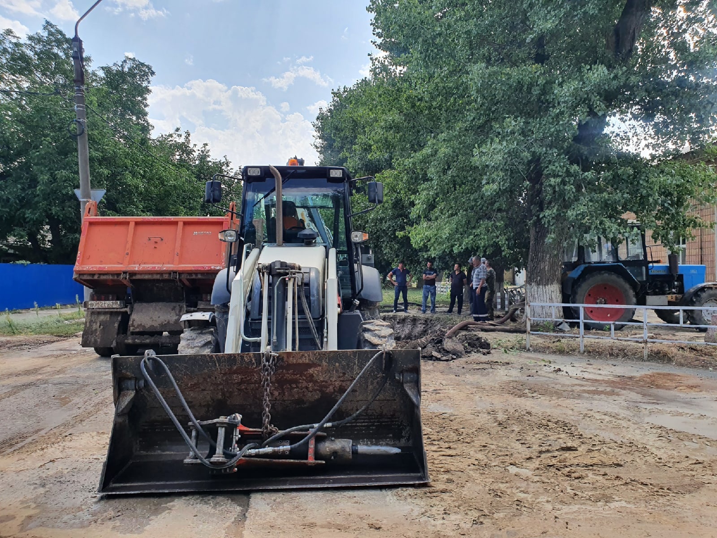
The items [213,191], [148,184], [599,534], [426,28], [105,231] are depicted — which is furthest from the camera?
[148,184]

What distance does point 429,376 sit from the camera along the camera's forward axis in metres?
7.95

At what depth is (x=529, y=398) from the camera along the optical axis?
21.3 ft

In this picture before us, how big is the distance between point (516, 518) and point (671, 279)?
449 inches

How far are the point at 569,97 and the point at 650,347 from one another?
4663 mm

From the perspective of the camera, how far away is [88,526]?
3.30 metres

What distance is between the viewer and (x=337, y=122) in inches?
1315

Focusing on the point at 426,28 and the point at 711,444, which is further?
the point at 426,28

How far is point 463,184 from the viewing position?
12406mm

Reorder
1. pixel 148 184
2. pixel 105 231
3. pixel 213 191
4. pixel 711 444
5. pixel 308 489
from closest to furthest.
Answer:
pixel 308 489
pixel 711 444
pixel 213 191
pixel 105 231
pixel 148 184

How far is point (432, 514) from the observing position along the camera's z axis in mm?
3410

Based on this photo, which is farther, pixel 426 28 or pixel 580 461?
pixel 426 28

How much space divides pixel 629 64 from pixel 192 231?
8.92 metres

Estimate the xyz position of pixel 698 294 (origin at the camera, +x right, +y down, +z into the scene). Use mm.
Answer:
(7693, 572, 12148)

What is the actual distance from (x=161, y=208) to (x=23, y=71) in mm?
7941

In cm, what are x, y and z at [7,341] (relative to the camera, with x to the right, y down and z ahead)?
(-801, 166, 1227)

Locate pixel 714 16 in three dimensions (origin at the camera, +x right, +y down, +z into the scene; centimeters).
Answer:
(673, -476, 1014)

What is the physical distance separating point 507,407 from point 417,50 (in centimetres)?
870

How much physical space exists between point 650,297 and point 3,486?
1263 cm

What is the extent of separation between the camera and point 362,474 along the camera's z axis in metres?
3.90

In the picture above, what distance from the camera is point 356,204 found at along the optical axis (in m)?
21.7

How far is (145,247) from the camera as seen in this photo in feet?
29.4
